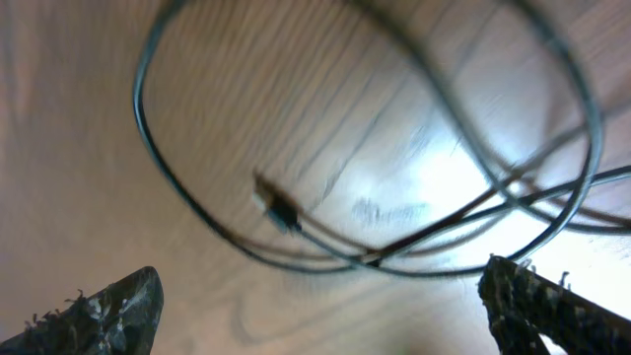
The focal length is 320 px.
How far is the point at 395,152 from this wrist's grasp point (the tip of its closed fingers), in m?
0.092

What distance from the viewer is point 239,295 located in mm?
244

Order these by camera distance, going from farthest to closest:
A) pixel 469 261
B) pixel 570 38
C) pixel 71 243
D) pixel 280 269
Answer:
1. pixel 71 243
2. pixel 280 269
3. pixel 469 261
4. pixel 570 38

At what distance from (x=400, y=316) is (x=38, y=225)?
0.914ft

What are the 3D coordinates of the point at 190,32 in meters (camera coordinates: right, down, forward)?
(-0.057, -0.067, 0.148)

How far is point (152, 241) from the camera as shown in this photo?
0.229 m

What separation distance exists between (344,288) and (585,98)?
0.168m

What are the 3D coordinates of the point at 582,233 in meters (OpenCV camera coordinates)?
(0.142, 0.030, 0.167)

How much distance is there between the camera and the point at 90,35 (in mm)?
157

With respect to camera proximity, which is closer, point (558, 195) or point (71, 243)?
point (558, 195)

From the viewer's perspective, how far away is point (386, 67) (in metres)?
0.142

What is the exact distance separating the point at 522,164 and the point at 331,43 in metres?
0.108

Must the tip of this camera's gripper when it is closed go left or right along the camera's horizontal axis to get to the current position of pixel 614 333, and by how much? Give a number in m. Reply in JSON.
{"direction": "right", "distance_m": 0.056}

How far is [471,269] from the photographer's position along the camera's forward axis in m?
0.192

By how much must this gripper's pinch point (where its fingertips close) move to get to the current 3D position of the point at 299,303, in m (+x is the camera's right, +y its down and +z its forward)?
(-0.010, 0.059, 0.141)

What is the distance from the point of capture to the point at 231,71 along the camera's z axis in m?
0.155

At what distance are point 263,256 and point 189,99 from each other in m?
0.112

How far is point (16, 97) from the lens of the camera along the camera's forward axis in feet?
0.605

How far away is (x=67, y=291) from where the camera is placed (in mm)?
283

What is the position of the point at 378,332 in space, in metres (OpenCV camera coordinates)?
(0.049, 0.117, 0.238)

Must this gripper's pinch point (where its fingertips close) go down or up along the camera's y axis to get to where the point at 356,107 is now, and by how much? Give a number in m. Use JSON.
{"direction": "up", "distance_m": 0.067}

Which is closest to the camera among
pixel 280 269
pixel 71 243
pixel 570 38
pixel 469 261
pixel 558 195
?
pixel 570 38

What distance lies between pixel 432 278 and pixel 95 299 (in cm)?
18.4

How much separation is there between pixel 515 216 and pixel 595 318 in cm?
11.8

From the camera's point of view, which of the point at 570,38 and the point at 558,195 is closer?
the point at 570,38

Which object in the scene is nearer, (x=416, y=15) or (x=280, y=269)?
(x=416, y=15)

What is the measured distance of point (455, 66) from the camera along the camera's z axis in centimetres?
13.7
